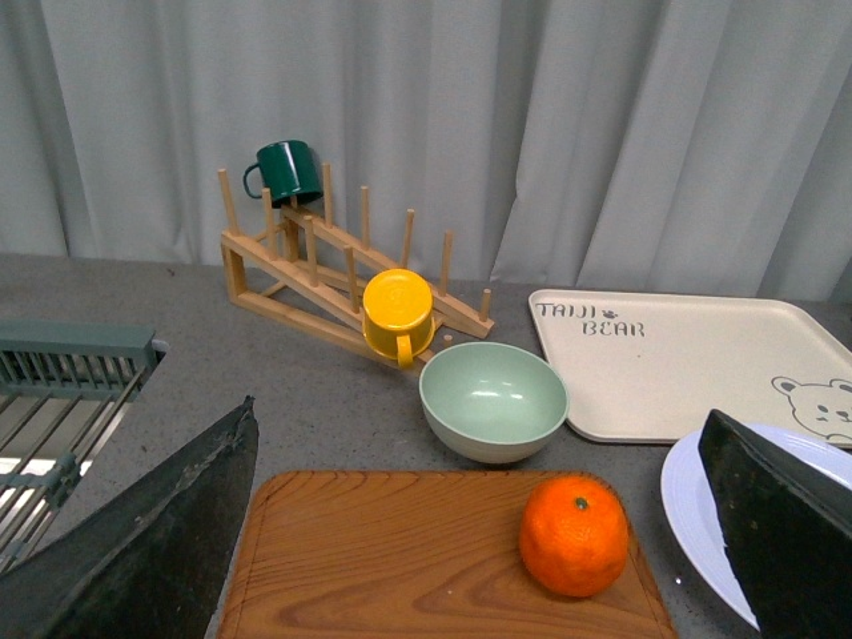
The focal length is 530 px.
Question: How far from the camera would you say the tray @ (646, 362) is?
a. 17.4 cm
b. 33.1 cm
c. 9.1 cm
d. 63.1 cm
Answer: d. 63.1 cm

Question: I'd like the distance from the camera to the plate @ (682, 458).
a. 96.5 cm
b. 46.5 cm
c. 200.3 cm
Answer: b. 46.5 cm

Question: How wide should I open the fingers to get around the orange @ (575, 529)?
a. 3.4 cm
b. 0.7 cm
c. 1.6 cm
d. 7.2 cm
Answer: d. 7.2 cm

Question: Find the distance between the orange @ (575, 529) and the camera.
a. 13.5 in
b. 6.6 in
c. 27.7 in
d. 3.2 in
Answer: a. 13.5 in

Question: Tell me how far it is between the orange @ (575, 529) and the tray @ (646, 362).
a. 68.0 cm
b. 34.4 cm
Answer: b. 34.4 cm

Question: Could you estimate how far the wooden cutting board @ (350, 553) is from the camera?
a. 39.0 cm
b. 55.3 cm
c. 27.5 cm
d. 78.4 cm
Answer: a. 39.0 cm

